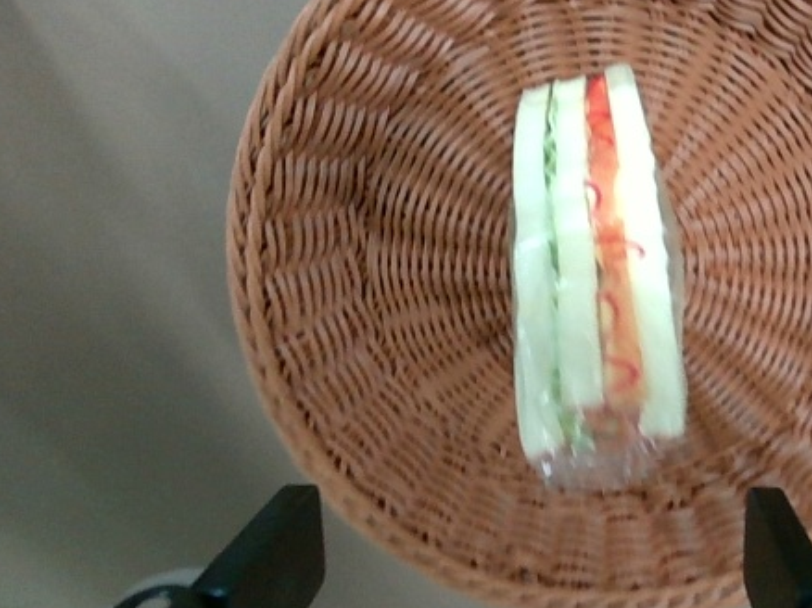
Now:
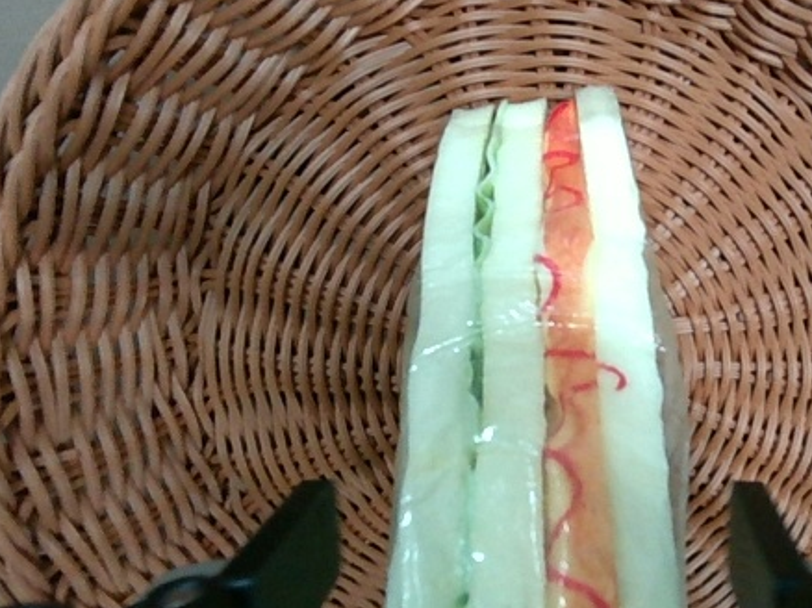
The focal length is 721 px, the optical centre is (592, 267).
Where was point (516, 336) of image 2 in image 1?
[576, 231]
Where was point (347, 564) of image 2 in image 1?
[480, 412]
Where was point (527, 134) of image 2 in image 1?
[574, 102]
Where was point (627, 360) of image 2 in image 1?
[645, 240]
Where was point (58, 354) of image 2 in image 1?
[290, 277]
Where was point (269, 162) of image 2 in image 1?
[402, 138]
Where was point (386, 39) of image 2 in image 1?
[472, 45]
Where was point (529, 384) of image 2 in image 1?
[585, 257]
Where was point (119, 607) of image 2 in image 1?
[344, 435]
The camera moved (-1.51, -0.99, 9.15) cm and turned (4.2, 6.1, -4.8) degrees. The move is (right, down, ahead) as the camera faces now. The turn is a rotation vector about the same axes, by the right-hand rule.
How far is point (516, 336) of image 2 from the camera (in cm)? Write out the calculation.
Match in image 1: (576, 231)
Lens distortion: small
Corrected for the turn = (576, 231) rotated by (-4.2, -6.1, 4.8) degrees = (500, 279)
Disparity in y = 279 - 336 = -57 px
Pixels from centre = 279 - 267 = 12 px
Depth = (focal length · move down - pixels from centre · move ahead) / disparity = (721 · (-0.99) - 12 · 9.15) / (-57) = (-713.79 - 109.8) / (-57) = -823.59 / (-57) = 14.4 cm
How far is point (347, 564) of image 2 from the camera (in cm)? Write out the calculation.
Match in image 1: (480, 412)
Lens distortion: small
Corrected for the turn = (480, 412) rotated by (-4.2, -6.1, 4.8) degrees = (382, 458)
Disparity in y = 458 - 564 = -106 px
Pixels from centre = 458 - 267 = 191 px
Depth = (focal length · move down - pixels from centre · move ahead) / disparity = (721 · (-0.99) - 191 · 9.15) / (-106) = (-713.79 - 1747.65) / (-106) = -2461.44 / (-106) = 23.2 cm
